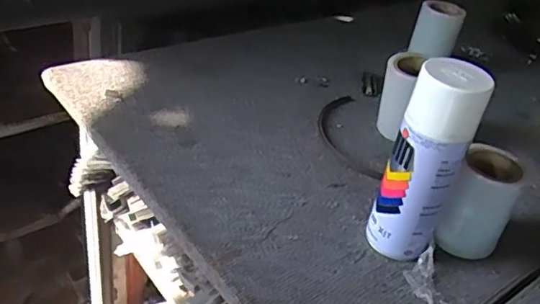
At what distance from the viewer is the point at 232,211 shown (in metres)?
0.598

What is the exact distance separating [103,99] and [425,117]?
0.437 metres

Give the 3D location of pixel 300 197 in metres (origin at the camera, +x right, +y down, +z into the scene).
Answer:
(0.035, 0.052, 0.635)

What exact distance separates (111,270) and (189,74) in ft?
1.403

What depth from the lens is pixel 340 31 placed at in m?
1.058

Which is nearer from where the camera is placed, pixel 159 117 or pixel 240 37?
pixel 159 117

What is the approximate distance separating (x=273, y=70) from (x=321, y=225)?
13.98 inches

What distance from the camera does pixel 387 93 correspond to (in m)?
0.746

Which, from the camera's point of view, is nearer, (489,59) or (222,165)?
(222,165)

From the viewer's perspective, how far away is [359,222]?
61.4 centimetres

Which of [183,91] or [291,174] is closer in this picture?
[291,174]

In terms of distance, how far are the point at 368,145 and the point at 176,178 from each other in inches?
10.41

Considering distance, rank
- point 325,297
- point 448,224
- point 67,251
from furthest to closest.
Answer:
point 67,251
point 448,224
point 325,297

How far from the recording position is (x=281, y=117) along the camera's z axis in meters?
0.774

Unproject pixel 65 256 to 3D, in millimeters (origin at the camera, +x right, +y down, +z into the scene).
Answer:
(-669, 342, 1809)

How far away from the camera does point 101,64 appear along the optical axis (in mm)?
804

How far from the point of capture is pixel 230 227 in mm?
578

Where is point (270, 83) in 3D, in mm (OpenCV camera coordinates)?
(1, -105, 850)

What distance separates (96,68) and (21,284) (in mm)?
1263

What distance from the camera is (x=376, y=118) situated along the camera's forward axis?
782 mm

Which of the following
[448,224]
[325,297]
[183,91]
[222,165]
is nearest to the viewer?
[325,297]

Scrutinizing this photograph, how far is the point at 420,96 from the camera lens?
488mm

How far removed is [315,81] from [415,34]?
20.6cm
